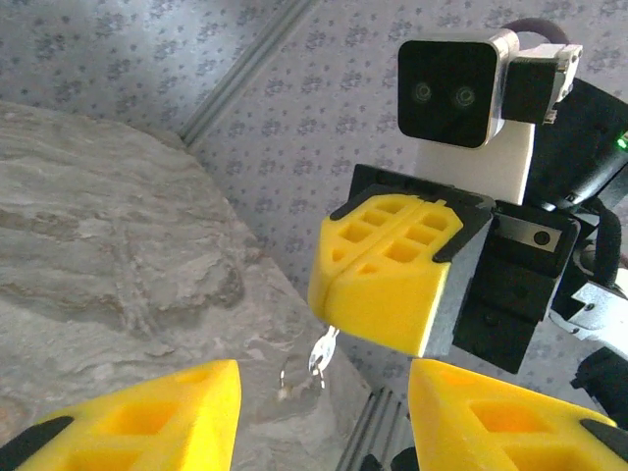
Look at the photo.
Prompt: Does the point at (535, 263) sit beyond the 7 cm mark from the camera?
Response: yes

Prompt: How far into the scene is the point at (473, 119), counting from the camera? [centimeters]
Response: Roughly 15.4 cm.

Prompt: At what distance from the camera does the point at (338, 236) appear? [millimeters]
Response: It's about 136 mm away.

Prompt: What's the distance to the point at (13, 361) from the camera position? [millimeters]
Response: It's roughly 345 mm from the lens.

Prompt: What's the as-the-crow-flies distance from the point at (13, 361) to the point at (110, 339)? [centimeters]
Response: It comes to 9.4 cm.

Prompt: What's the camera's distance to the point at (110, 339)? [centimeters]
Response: I'd say 42.9 cm.

